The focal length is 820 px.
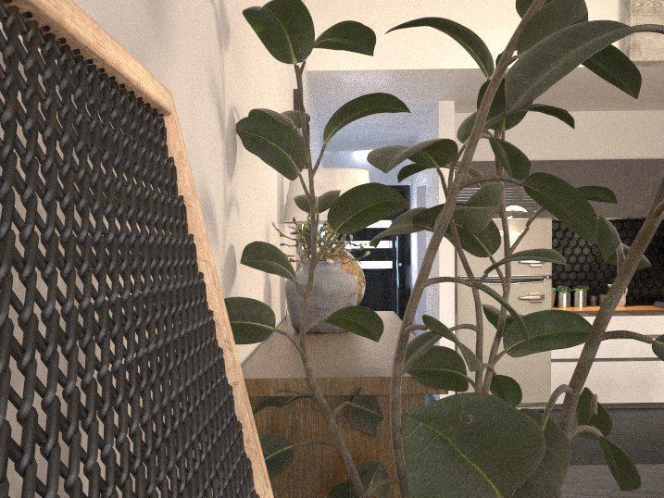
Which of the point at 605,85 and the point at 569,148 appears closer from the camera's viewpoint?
the point at 605,85

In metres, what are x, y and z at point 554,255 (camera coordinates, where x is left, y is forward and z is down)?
(-0.37, 1.38, 0.01)

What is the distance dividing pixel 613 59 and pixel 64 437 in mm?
1072

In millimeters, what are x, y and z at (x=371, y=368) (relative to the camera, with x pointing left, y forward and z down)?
(-88, 1802, 266)

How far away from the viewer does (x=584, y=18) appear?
107cm

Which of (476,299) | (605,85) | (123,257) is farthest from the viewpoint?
(605,85)

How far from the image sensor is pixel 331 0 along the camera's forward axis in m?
5.99

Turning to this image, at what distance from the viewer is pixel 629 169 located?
7468mm

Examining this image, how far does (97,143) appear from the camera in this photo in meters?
0.58

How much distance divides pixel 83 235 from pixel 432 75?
5.89m

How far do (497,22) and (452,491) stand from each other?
5.79 metres

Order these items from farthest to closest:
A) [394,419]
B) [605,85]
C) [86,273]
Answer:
[605,85] → [394,419] → [86,273]

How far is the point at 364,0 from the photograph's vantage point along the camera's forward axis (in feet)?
19.6

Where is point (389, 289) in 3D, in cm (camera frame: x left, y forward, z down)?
(-75, 1073, 53)

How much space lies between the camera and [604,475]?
16.5 feet

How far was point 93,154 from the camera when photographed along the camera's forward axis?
0.58 metres

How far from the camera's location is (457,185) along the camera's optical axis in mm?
1207

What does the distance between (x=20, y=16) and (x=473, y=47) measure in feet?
3.94

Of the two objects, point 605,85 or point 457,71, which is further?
point 605,85

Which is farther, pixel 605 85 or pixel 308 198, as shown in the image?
pixel 605 85

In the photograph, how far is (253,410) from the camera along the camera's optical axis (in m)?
1.73

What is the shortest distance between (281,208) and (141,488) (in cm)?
290

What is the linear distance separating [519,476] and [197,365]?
29cm
